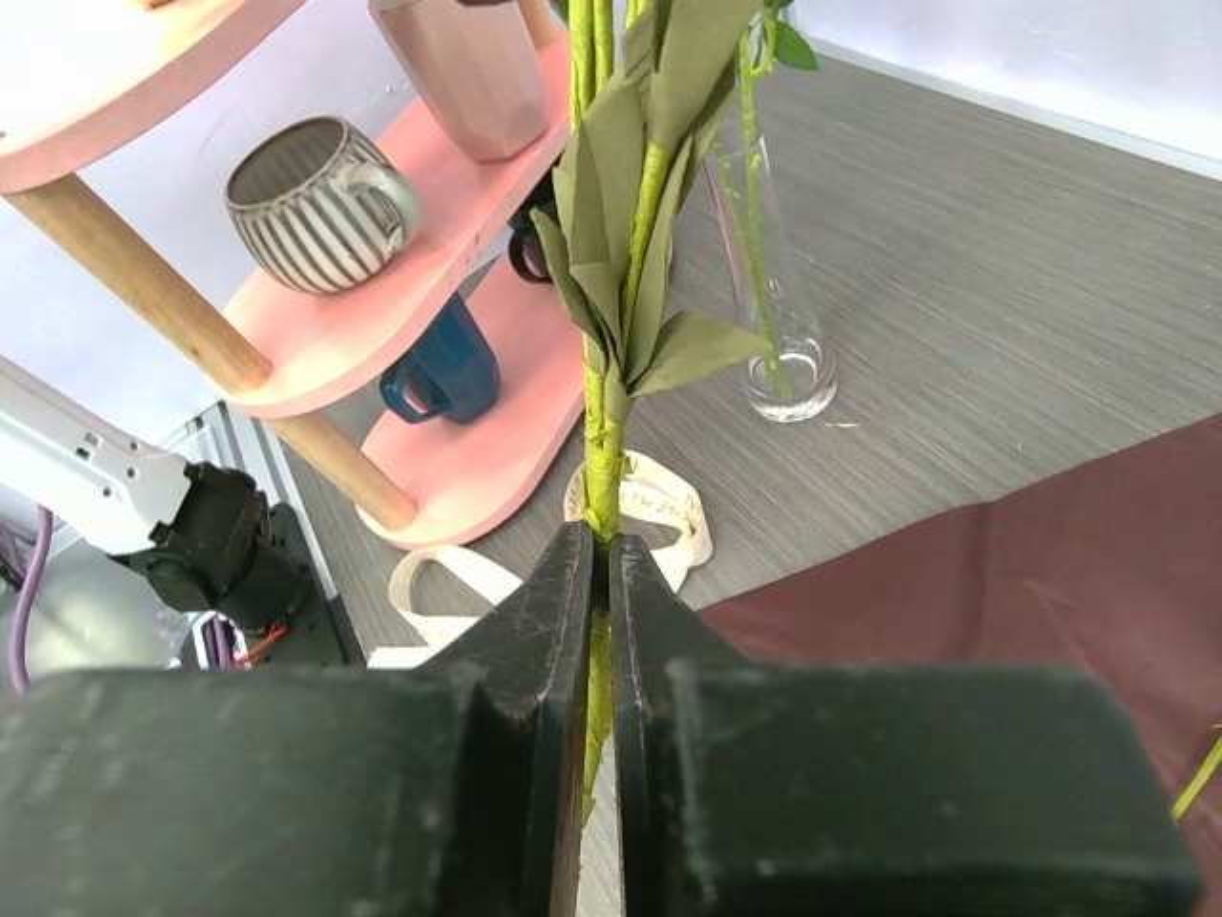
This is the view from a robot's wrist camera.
Suppose this picture is shown in a mirrored, selfie-style preview. Does the vase at pixel (791, 381) appear on the left or right side of the striped mug at pixel (325, 211)?
left
If the striped mug at pixel (325, 211) were slid sideways to the nearer side edge of the photo, which edge would it reach, left or right?
left
Suppose the blue mug at pixel (447, 377) and the vase at pixel (791, 381) switched positions. On which side of the blue mug at pixel (447, 377) would the vase at pixel (791, 381) then be, right or left?
left
